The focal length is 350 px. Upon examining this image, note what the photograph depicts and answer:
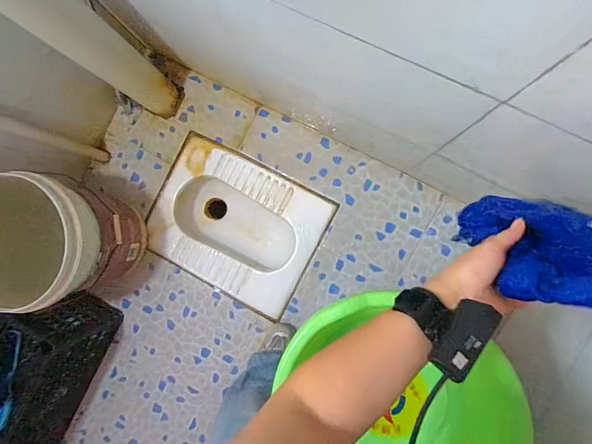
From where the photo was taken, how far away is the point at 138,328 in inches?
43.19

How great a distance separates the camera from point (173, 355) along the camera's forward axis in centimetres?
110.0

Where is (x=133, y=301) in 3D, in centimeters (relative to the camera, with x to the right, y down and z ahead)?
(-51.5, 25.3, 109.7)

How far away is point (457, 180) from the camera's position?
3.237ft

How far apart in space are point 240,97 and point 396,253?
660 mm

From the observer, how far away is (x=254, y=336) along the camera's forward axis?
1.071m

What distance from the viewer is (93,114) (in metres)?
1.036

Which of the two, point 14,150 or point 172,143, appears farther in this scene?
point 172,143

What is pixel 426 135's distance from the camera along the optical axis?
96.6 cm

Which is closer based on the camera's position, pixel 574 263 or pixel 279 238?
pixel 574 263

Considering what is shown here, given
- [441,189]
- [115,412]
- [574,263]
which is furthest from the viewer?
[115,412]

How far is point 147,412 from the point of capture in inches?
43.75

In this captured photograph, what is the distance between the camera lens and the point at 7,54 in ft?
2.372

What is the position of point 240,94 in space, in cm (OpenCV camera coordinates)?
(-16.9, -38.7, 105.8)

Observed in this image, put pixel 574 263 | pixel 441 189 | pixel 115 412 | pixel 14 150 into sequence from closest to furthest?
pixel 574 263
pixel 14 150
pixel 441 189
pixel 115 412

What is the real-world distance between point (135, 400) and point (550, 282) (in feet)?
3.957

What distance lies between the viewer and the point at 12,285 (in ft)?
2.890

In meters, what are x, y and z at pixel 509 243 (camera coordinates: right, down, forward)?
(0.222, 0.022, 0.370)

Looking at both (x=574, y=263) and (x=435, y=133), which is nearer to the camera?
(x=574, y=263)

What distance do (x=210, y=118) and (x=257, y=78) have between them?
191 millimetres

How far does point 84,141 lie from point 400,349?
106.6 centimetres

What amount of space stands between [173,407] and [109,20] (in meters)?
1.115

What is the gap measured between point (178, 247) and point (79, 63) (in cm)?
55.8
